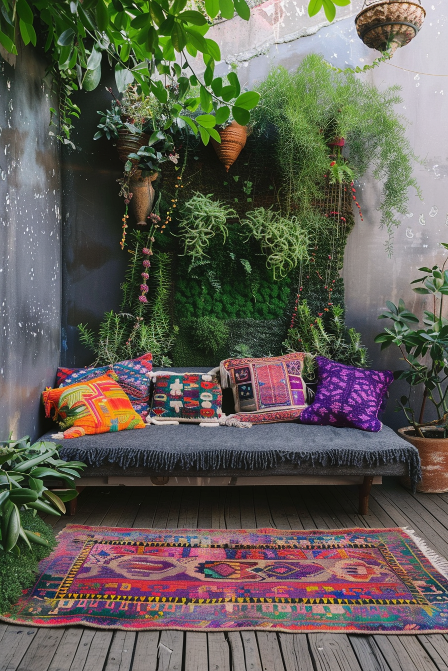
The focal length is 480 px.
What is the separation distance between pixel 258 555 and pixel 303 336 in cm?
149

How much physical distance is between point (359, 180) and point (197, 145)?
3.70ft

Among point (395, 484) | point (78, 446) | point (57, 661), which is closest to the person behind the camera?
point (57, 661)

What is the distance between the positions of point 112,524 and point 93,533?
0.13 m

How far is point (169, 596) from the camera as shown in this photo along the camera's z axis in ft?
5.84

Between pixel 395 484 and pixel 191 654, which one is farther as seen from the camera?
pixel 395 484

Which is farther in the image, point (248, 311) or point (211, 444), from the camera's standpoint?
point (248, 311)

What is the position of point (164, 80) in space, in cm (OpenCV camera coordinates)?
(-37, -161, 301)

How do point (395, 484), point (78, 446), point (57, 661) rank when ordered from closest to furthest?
1. point (57, 661)
2. point (78, 446)
3. point (395, 484)

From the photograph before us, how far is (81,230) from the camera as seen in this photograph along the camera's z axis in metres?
3.15

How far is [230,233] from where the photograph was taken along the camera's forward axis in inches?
123

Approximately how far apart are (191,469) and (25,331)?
113 centimetres

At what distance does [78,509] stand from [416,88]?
11.2 ft

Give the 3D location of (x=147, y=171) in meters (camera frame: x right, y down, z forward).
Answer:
(-0.47, -1.02, 2.95)

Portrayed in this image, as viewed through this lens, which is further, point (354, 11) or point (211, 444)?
point (354, 11)

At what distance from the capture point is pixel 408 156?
10.3 feet

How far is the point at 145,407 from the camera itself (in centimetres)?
288

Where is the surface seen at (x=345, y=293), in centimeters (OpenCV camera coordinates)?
(84, -29, 329)

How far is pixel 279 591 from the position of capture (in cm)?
182

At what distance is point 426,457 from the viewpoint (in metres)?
2.83

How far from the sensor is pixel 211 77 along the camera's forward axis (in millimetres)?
1167

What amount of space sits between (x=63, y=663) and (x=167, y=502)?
1.22 m

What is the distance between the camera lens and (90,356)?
10.4ft
